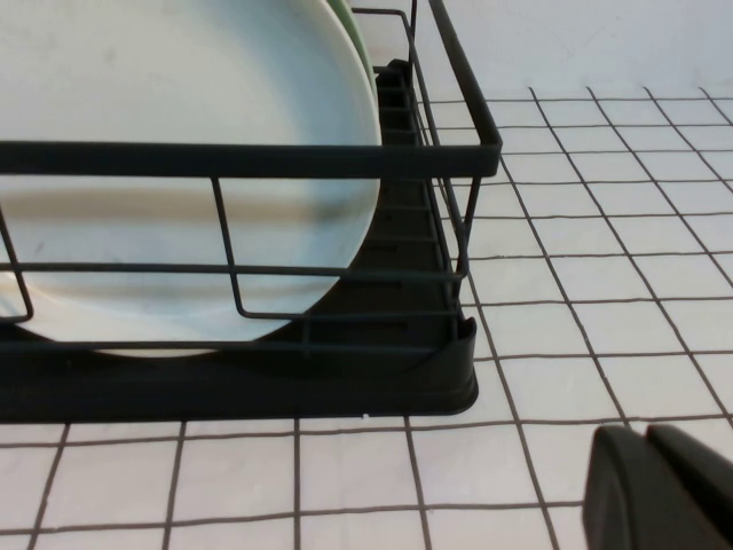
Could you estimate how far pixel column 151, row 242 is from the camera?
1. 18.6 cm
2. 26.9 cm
2
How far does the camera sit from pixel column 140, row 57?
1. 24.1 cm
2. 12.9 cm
1
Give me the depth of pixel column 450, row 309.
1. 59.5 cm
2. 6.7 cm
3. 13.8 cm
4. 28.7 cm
4
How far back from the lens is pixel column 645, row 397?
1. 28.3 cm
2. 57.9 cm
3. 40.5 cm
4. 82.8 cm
1
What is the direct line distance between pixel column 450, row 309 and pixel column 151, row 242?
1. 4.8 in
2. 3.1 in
1
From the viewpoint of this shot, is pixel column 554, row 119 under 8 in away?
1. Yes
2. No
2
